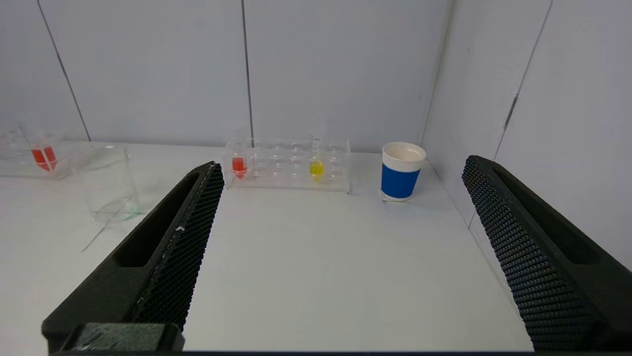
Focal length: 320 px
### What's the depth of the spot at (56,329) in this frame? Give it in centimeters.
I'd say 6cm.

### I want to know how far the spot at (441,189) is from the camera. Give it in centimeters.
I'd estimate 64cm.

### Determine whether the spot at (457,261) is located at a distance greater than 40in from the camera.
nope

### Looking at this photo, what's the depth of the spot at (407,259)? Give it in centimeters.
48cm, roughly.

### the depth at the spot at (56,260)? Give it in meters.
Close to 0.44m.

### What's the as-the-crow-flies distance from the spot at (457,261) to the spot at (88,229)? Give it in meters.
I'd say 0.57m.

